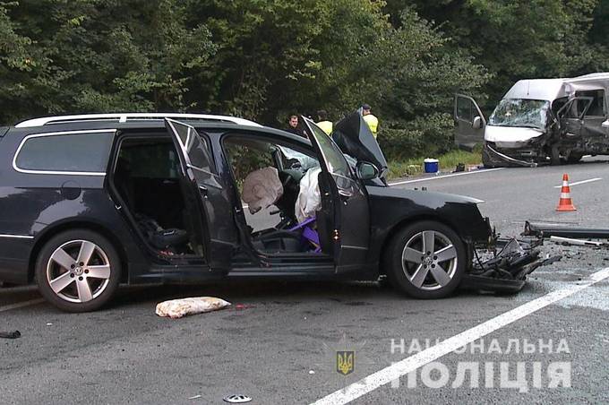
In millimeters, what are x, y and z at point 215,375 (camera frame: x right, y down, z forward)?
(-546, 1062, 5012)

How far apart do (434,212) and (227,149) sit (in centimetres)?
191

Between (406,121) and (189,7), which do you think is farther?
(406,121)

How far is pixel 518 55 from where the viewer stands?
3309cm

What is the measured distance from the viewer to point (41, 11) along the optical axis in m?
15.0

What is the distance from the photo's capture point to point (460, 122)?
74.7ft

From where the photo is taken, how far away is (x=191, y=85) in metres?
19.4

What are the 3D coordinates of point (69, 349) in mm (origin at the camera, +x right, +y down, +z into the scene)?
(-1619, 1014, 5633)

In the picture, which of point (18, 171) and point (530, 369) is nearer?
point (530, 369)

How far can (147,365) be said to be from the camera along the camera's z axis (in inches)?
207

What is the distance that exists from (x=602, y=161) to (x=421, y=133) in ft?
18.0

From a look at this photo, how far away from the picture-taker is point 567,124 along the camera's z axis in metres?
23.3

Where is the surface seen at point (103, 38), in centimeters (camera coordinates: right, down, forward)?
(-393, -321, 1598)

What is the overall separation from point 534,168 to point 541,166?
0.73m

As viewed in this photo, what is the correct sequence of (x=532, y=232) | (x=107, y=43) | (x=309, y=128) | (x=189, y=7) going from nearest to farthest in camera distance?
(x=309, y=128), (x=532, y=232), (x=107, y=43), (x=189, y=7)

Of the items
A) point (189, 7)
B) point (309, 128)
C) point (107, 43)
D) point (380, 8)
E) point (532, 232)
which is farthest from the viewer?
point (380, 8)

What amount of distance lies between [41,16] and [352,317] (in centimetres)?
1090

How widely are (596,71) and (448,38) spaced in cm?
1263

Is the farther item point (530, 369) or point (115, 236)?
point (115, 236)

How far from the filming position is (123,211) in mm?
6664

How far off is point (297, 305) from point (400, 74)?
66.7ft

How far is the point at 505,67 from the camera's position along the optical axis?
107 feet

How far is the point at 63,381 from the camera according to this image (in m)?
4.97
